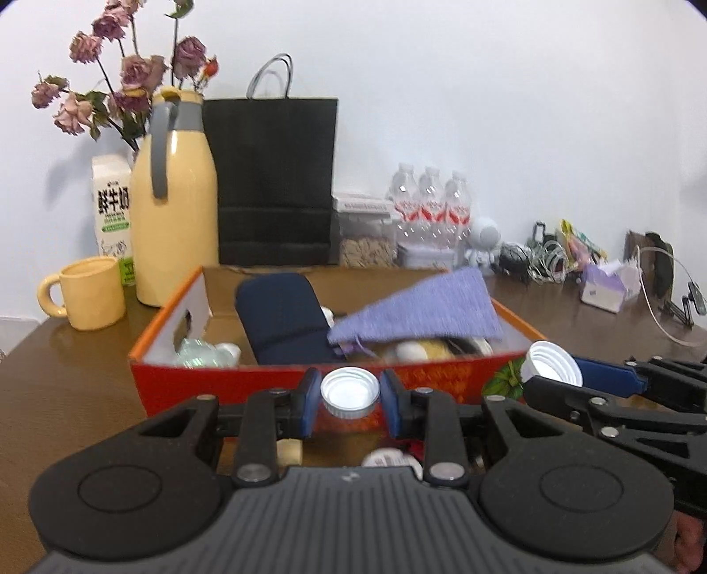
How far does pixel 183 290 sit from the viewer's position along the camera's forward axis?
0.30 metres

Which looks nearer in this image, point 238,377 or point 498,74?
point 238,377

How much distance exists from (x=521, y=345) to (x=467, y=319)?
0.240ft

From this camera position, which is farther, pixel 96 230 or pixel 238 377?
pixel 96 230

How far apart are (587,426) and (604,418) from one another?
0.01 metres

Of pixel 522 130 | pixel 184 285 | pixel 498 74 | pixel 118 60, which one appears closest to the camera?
pixel 184 285

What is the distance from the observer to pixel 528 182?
0.73 metres

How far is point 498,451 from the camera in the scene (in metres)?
0.07

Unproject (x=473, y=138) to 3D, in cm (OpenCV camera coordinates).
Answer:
(28.4, -36.3, 66.9)

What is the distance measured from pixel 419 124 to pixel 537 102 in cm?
36.3

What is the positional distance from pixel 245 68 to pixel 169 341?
1.891 ft

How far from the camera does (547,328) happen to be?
0.45 metres

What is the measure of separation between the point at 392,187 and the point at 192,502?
0.69m

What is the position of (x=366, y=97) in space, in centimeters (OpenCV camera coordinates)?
(3.0, -41.0, 60.0)

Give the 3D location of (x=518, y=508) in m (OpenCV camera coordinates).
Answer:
(0.030, 0.038, 0.044)

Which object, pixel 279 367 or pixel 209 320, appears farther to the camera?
pixel 209 320

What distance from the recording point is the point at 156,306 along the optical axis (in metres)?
0.42

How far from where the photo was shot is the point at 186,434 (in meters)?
0.07

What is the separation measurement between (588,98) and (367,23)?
0.69m

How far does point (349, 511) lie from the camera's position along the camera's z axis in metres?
0.05

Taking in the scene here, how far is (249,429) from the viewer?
0.251 feet

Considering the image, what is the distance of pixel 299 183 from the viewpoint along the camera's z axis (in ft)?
1.75

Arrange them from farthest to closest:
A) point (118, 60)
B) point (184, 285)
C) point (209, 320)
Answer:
point (118, 60), point (209, 320), point (184, 285)
